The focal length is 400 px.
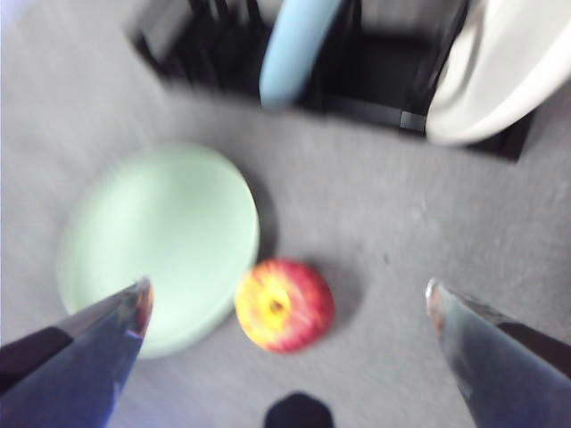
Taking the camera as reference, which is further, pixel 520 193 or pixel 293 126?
pixel 293 126

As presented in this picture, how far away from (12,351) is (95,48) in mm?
598

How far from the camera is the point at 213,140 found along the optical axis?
442 millimetres

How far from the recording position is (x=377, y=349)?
31.3 centimetres

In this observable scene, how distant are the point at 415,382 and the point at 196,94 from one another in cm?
38.0

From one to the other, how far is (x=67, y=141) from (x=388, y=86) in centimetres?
39.5

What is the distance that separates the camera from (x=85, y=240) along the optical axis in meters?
0.420

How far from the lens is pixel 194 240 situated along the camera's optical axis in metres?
0.394

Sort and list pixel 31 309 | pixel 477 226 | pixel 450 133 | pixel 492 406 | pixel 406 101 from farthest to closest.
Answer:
pixel 31 309
pixel 406 101
pixel 477 226
pixel 450 133
pixel 492 406

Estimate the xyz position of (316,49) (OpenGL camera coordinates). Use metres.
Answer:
(0.019, 0.130, -0.320)

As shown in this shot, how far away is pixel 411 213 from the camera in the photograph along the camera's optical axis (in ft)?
1.136

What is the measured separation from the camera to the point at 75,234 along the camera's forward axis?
1.415ft

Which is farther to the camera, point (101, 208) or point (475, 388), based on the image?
point (101, 208)

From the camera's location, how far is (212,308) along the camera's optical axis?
34.8 cm

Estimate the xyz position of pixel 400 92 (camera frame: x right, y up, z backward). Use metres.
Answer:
(0.104, 0.117, -0.391)

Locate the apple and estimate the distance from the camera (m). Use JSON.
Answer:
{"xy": [284, 306], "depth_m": 0.282}

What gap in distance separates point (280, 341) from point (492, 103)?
207 mm

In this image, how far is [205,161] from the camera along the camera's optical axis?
432 mm
